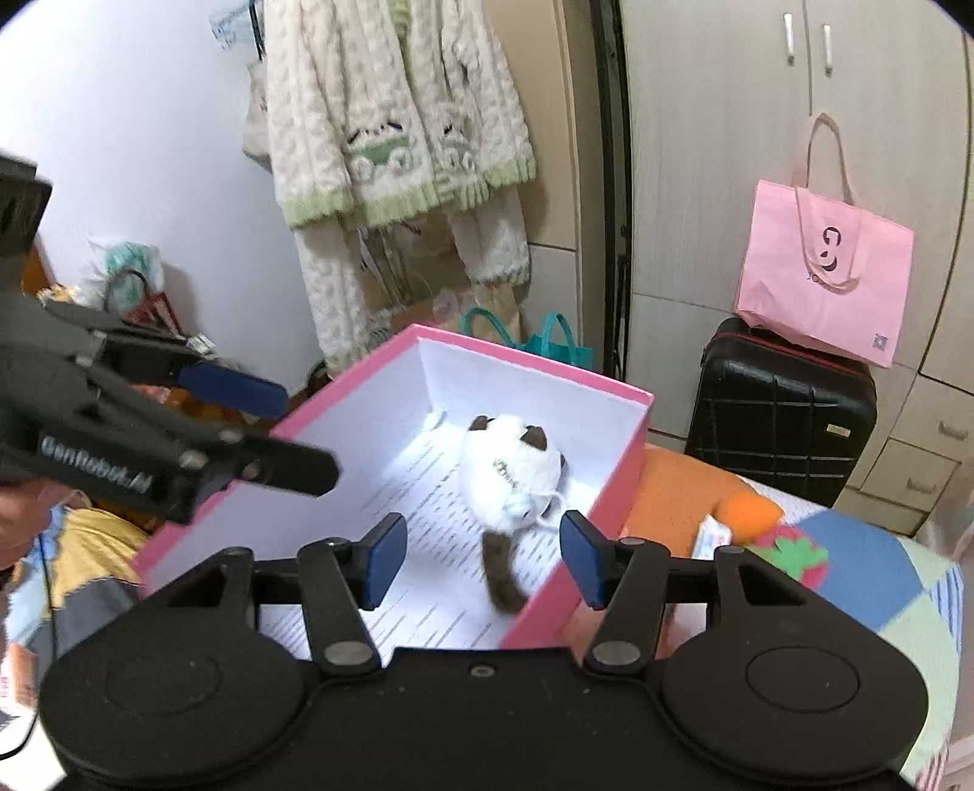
Q1. Any idea how wide the white plush located at (509, 479) is, in millimetres? No need to be exact. Number only.
A1. 71

